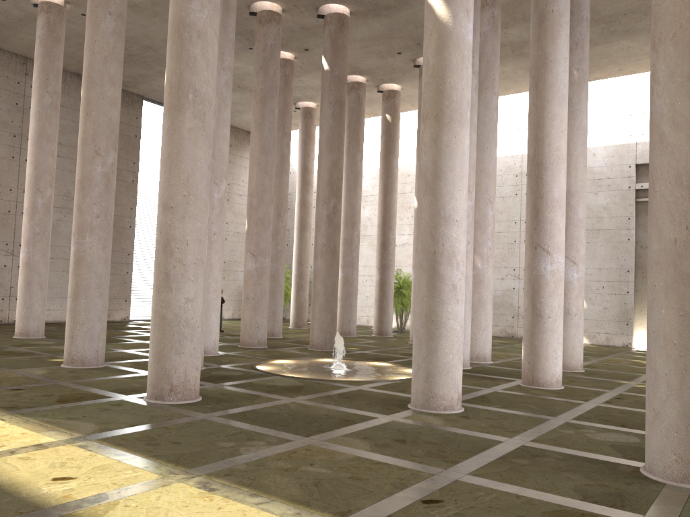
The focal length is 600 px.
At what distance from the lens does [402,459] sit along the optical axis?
649cm

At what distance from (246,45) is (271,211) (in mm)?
7207

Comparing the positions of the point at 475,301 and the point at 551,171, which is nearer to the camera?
the point at 551,171

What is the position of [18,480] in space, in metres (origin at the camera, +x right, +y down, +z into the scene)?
(-2.90, 1.97, 5.31)

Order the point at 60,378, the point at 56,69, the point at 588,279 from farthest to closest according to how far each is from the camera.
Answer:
the point at 588,279, the point at 56,69, the point at 60,378

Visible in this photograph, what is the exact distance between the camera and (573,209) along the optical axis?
15342 mm

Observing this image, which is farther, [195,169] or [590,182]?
[590,182]

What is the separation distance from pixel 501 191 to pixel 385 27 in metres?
10.6

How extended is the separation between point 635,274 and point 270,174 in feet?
50.3

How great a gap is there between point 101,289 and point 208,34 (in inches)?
234

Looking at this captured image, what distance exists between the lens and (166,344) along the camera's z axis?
29.7 feet

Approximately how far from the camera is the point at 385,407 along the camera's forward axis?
30.8 ft

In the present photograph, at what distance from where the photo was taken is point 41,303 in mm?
18069

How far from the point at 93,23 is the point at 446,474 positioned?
11.6 metres

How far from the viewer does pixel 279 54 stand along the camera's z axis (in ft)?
60.6

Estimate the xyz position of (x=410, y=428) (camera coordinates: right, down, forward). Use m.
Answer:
(0.88, 2.28, 8.00)

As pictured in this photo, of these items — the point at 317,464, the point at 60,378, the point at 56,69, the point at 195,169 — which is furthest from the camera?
the point at 56,69

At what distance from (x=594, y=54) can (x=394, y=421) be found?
58.3 ft

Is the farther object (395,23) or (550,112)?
(395,23)

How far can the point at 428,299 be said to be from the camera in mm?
9302

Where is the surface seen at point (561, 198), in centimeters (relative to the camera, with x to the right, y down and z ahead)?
(446, -124, 1230)

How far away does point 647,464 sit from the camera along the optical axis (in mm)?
6314

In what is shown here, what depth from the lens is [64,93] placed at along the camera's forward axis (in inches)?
978
